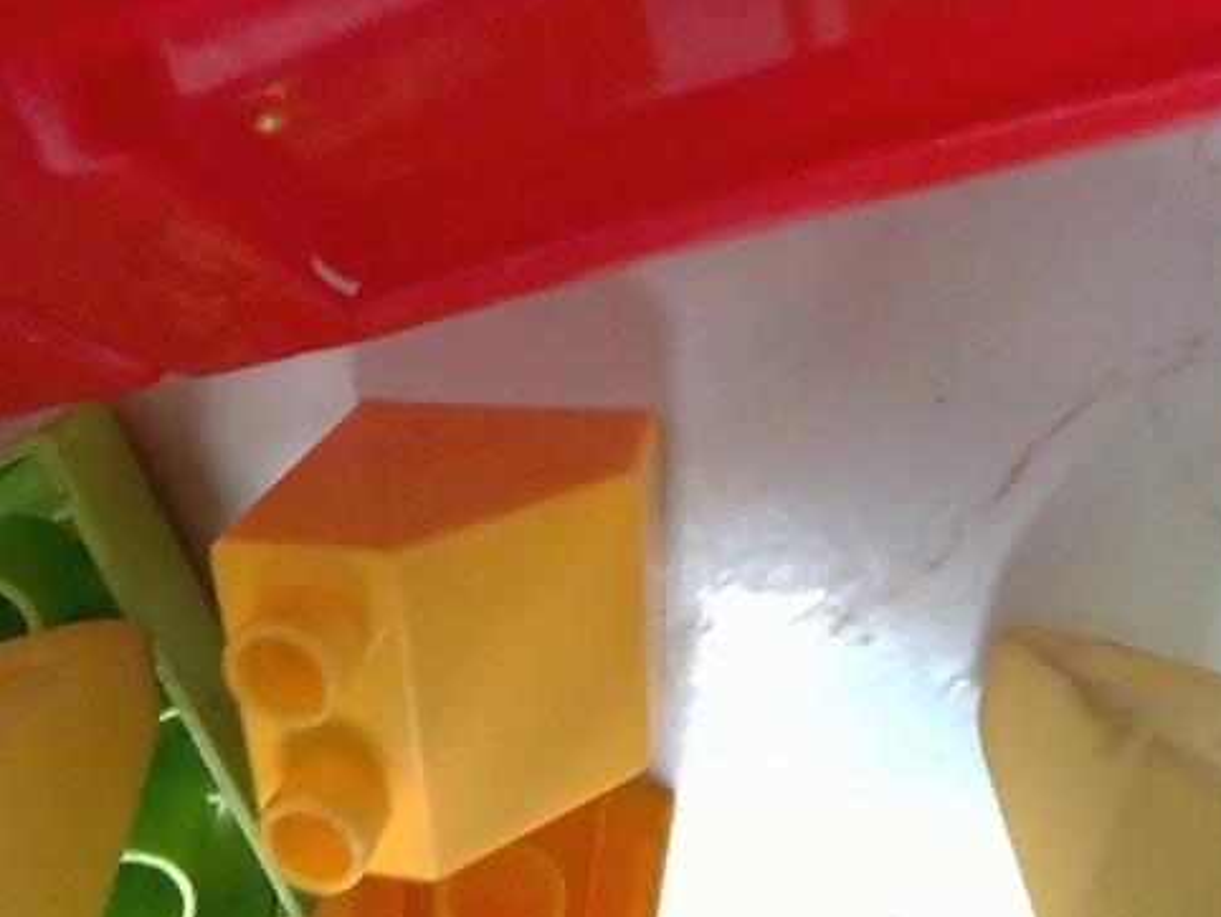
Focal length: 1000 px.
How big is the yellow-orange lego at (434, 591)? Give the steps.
Real size ~ 4.1 cm
Endpoints: (428, 880), (439, 406)
Size in the image = sqrt((439 - 428)**2 + (880 - 406)**2) = 474 px
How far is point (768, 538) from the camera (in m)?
0.10
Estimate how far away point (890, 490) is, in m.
0.09
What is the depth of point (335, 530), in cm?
7.7
